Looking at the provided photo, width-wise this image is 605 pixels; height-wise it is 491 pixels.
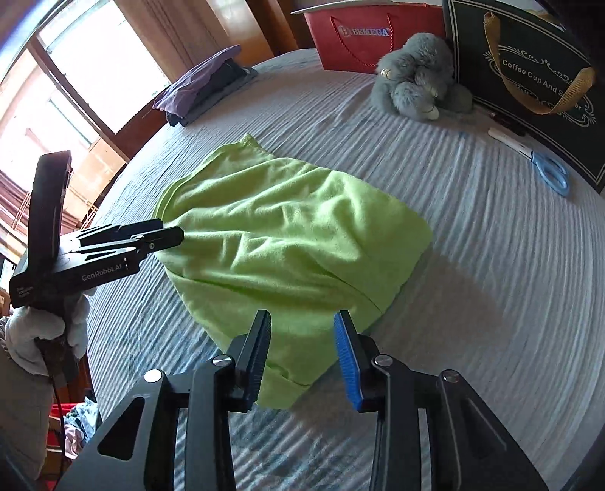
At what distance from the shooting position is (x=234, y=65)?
41.6 cm

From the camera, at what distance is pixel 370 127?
24.6cm

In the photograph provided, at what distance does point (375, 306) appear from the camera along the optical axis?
141 mm

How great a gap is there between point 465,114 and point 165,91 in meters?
0.788

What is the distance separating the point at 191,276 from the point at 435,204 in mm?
219

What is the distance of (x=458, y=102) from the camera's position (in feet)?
0.665

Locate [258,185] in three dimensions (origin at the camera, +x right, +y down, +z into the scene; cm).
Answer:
(-4.1, -6.9, 21.9)

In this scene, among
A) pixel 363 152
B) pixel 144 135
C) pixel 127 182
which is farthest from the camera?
pixel 144 135

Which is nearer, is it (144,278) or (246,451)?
(246,451)

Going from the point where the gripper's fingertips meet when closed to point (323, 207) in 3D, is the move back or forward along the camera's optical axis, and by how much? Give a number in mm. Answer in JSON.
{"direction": "forward", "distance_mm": 28}

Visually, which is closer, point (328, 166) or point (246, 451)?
point (246, 451)

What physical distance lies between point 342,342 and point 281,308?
0.061 meters

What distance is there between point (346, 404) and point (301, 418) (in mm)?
34

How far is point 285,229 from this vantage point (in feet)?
0.545

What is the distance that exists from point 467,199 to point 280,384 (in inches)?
8.40

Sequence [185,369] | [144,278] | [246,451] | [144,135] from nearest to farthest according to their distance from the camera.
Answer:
[246,451] < [185,369] < [144,278] < [144,135]

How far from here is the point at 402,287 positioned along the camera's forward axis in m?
0.157

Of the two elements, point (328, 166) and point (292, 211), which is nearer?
point (292, 211)

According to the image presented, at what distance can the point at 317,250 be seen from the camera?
0.141 metres

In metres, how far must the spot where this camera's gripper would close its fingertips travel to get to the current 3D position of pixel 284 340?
0.021

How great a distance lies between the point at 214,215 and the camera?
0.202 m

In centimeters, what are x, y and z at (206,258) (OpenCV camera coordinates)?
(-7.9, 0.3, 18.3)

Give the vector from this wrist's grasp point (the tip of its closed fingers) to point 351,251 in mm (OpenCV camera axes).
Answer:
(28, -39, 5)

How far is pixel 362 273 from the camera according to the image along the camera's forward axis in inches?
5.26

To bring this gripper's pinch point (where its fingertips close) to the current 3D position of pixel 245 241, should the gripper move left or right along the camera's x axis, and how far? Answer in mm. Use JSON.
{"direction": "left", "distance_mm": 42}

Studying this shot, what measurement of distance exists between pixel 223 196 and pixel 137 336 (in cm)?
20.4

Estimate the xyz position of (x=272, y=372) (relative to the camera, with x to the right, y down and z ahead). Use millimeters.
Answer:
(-18, 74, 134)
